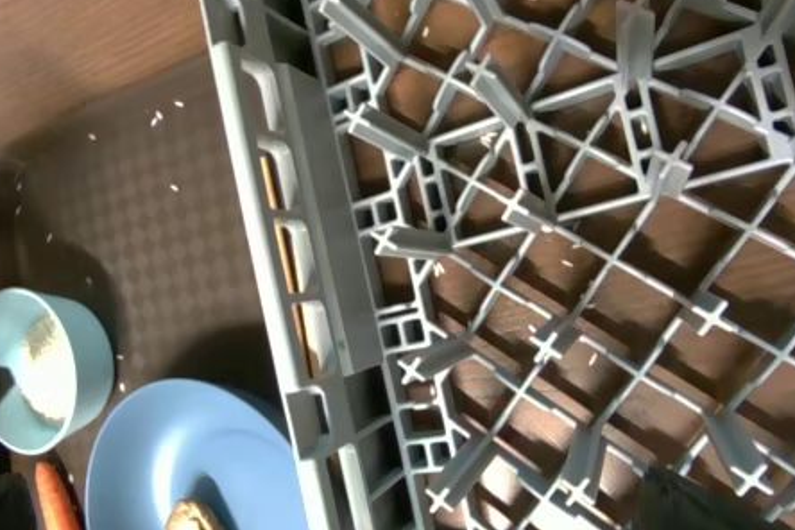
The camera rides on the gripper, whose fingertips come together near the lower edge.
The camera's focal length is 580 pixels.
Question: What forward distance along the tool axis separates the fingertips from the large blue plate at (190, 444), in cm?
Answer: Around 24.6 cm.

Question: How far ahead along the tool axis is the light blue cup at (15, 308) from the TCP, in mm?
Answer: Around 323 mm.

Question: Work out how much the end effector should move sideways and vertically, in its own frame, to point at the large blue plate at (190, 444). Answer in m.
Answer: 0.101 m to the left, 0.177 m down.

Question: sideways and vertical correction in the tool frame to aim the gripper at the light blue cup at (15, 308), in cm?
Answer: 24.6 cm to the left, 11.1 cm down.

